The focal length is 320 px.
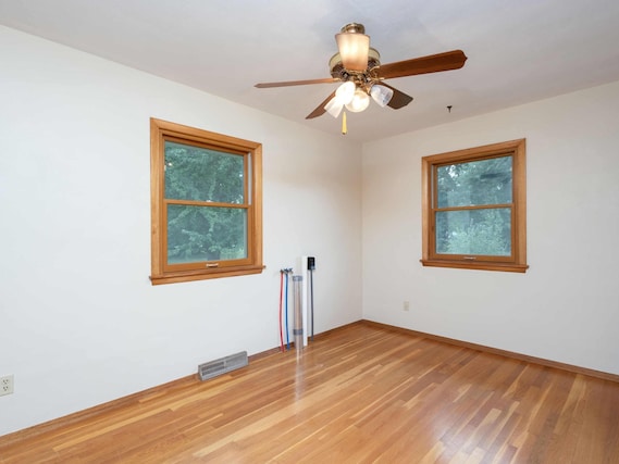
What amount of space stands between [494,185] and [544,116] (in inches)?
30.6

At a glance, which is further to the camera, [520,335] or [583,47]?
[520,335]

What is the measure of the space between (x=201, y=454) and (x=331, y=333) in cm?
243

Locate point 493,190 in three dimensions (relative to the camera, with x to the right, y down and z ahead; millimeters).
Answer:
(2035, -458, 3504)

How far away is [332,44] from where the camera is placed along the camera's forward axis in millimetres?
2164

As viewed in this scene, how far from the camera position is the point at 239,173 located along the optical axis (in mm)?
3322

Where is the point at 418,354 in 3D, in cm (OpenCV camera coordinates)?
(116, 131, 340)

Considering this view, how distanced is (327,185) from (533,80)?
2313mm

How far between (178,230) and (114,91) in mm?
1180

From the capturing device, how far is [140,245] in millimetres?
2574

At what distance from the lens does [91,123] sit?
2.35 m

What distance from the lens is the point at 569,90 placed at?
289cm

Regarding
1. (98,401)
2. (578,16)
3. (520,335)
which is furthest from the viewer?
(520,335)

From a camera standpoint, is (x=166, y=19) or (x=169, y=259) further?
(x=169, y=259)

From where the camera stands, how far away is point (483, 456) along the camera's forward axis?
5.99ft

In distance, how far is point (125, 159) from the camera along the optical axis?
8.22 feet

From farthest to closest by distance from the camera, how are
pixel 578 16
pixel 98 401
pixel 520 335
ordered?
pixel 520 335, pixel 98 401, pixel 578 16

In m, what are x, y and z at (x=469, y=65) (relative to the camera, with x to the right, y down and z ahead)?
(1.24, -1.29, 2.45)

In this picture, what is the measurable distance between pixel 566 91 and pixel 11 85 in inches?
172

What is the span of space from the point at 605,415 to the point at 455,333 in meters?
1.54

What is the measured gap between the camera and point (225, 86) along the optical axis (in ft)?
9.27

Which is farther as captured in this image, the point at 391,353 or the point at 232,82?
the point at 391,353

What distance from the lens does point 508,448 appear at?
1.90 meters
